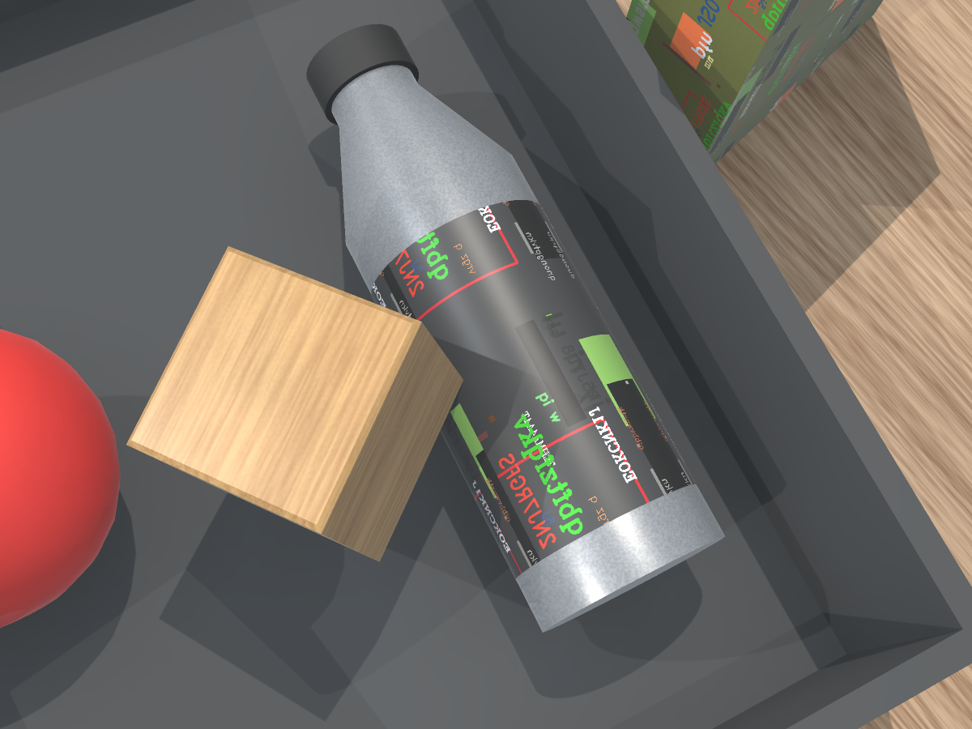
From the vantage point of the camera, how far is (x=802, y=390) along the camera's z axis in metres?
0.293

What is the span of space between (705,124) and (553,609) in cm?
14.6

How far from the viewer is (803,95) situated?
396 mm

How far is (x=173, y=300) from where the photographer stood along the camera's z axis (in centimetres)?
35.5

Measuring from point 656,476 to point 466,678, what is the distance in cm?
8.1

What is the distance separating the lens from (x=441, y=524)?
34.0 cm

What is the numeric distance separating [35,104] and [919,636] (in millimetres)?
294

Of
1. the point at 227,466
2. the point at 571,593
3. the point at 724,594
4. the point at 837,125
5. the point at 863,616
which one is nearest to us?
the point at 227,466

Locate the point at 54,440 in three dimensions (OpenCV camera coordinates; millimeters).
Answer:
(-98, 17, 274)

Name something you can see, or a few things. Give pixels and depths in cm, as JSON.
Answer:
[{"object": "cube", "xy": [301, 402], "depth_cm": 25.9}]

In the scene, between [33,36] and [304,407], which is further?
[33,36]

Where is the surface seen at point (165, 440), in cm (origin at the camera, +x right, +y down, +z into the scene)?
(-7.0, 1.6, 26.2)

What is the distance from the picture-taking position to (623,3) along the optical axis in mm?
402

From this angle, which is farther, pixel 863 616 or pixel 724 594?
pixel 724 594

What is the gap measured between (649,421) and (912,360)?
0.364 feet

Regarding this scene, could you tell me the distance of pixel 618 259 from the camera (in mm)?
370

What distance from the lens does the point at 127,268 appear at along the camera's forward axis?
1.169ft

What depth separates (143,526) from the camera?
334mm
